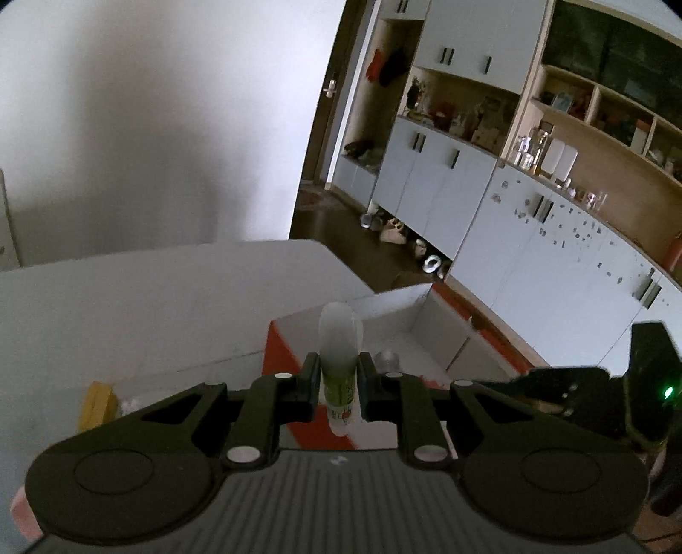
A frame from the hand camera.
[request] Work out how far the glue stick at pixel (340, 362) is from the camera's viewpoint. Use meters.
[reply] about 0.13 meters
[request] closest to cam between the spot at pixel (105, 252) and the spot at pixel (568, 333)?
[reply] the spot at pixel (105, 252)
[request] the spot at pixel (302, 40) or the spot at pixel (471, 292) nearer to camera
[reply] the spot at pixel (302, 40)
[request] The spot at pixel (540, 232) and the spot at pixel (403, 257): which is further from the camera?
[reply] the spot at pixel (403, 257)
